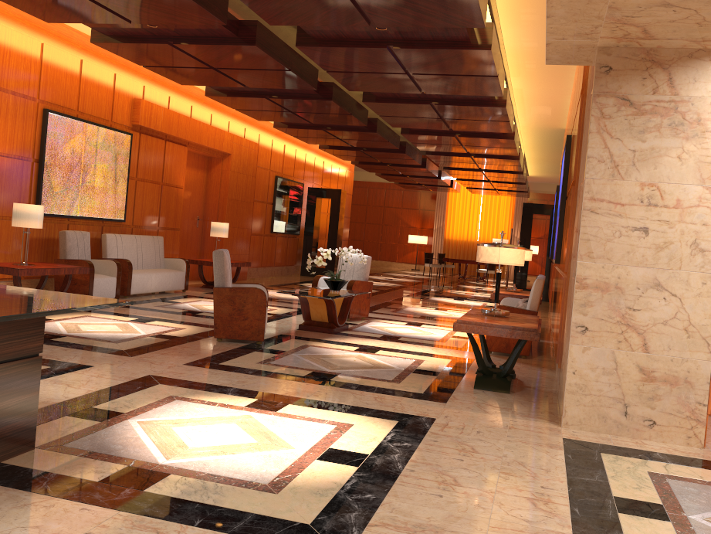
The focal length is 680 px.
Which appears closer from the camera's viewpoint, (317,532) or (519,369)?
(317,532)

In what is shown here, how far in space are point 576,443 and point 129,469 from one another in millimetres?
2821

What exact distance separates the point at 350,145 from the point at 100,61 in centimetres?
637

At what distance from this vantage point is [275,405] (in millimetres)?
4864

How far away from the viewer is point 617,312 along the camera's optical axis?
15.7ft

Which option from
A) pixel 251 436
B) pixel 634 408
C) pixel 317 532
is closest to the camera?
pixel 317 532

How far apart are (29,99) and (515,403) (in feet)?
24.3

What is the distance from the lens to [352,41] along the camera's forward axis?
7.40m

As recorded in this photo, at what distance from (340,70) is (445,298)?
8154 millimetres

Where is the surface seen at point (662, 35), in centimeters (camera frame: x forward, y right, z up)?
(443, 203, 152)

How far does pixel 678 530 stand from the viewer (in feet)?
10.5

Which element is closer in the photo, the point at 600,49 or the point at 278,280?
the point at 600,49

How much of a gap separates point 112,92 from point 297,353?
6.07 m

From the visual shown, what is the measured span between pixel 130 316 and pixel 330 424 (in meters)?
4.85

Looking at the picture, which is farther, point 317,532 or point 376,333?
point 376,333

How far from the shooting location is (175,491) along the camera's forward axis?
3.18m

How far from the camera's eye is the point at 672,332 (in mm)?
4705

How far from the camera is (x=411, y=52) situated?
24.1ft

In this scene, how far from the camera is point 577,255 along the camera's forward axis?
4.92 metres

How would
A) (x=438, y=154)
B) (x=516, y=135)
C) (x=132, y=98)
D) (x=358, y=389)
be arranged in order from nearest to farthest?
(x=358, y=389), (x=132, y=98), (x=516, y=135), (x=438, y=154)

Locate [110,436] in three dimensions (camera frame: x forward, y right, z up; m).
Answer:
(3.89, -1.37, -0.95)

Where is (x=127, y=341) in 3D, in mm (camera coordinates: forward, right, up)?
(6863, -2258, -733)

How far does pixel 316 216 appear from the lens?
19.2m
